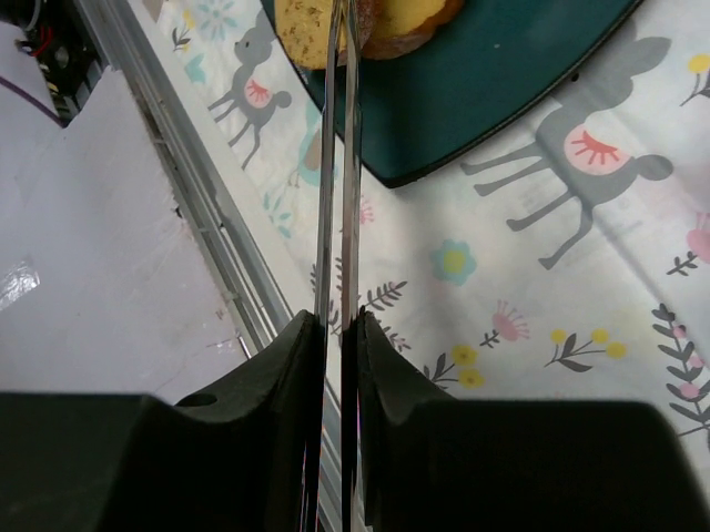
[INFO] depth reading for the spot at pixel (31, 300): 56.5 cm
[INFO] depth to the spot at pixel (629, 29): 19.1 cm
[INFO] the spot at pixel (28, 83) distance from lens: 49.9 cm
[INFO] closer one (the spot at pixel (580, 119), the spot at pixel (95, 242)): the spot at pixel (580, 119)
